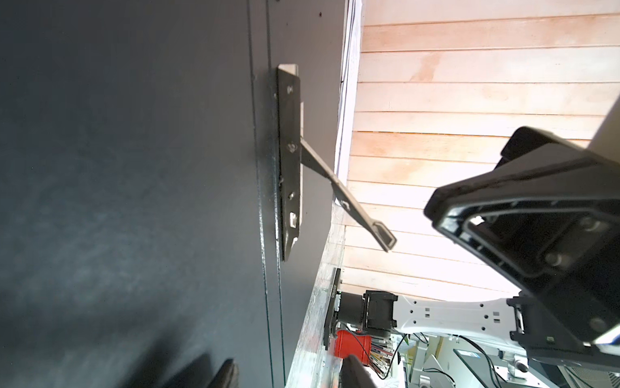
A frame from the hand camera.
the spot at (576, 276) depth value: 5.7 in
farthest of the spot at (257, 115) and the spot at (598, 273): the spot at (598, 273)
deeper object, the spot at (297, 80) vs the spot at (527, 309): the spot at (527, 309)
